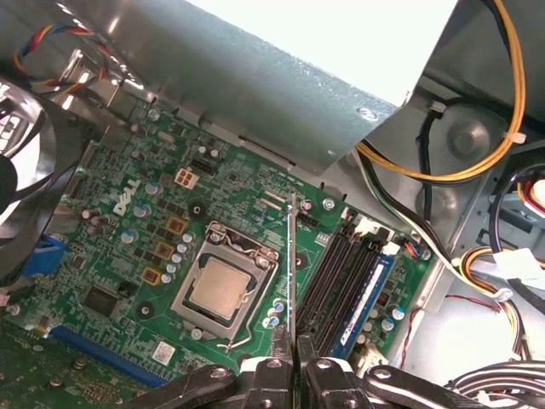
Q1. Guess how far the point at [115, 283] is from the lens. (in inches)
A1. 9 in

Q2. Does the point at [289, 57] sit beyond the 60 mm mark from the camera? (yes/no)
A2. yes

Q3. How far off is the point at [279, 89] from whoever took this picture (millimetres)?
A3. 116 mm

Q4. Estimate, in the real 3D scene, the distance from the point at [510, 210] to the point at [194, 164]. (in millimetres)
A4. 215 mm

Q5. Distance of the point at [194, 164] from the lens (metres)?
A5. 0.22 m

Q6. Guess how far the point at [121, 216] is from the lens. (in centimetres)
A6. 23 cm

